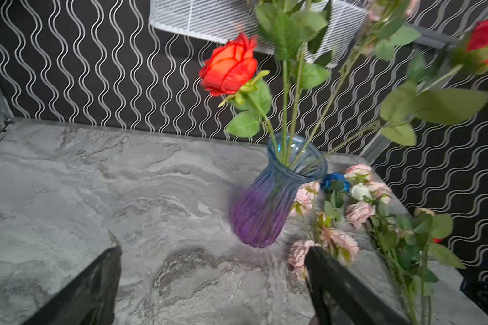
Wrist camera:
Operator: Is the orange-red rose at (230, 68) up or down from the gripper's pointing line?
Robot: Up
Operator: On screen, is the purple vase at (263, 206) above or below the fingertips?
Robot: Above
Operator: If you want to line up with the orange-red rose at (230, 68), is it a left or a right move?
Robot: Right
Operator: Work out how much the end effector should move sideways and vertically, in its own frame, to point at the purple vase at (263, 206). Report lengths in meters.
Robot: 0.086 meters to the right, 0.180 meters down
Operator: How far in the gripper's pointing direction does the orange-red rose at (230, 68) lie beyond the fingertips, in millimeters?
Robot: Around 196 millimeters
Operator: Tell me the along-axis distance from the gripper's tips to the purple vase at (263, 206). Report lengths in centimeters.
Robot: Around 23.4 centimeters
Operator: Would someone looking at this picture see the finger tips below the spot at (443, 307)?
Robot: No
